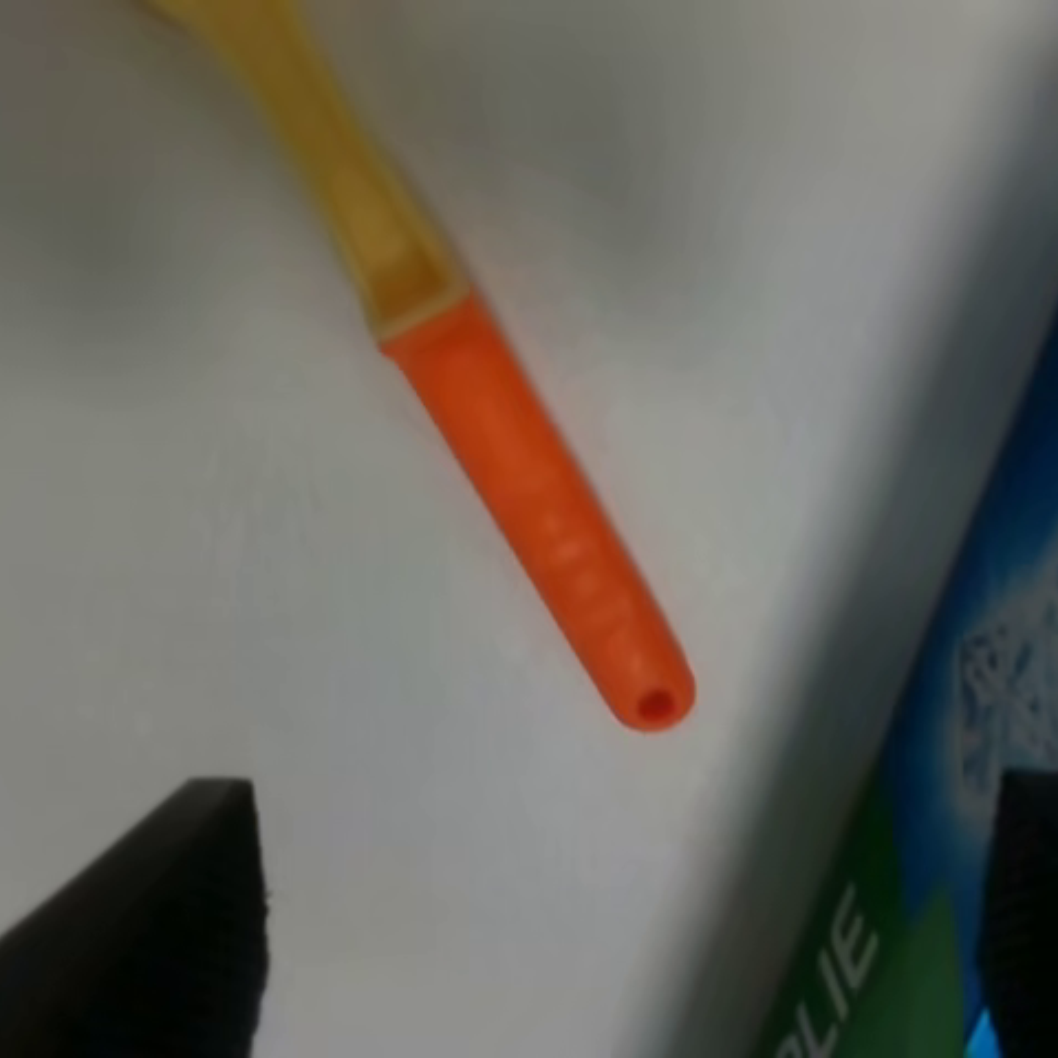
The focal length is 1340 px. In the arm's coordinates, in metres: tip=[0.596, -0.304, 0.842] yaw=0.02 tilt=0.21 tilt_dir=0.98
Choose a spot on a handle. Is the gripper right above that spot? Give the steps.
Handle: pixel (547, 532)
Spot straight below the gripper: (547, 609)
Offset right in the picture ≈ -0.001 m
Offset up in the picture ≈ 0.012 m
Picture right, in the arm's axes = (cos(yaw), sin(yaw)) = (cos(0.02), sin(0.02)) = (1.000, 0.020)
Picture up, in the arm's axes = (-sin(yaw), cos(yaw)) = (-0.020, 1.000)
Move = offset right · picture right + offset up · picture up = -0.001 · (1.000, 0.020) + 0.012 · (-0.020, 1.000) = (-0.001, 0.012) m
Target = tip + move = (0.596, -0.304) + (-0.001, 0.012) = (0.595, -0.292) m
Distance to move = √((-0.001)² + 0.012²) = 0.012 m
Lined up (within 0.02 m)? 0.012 < 0.02, so yes
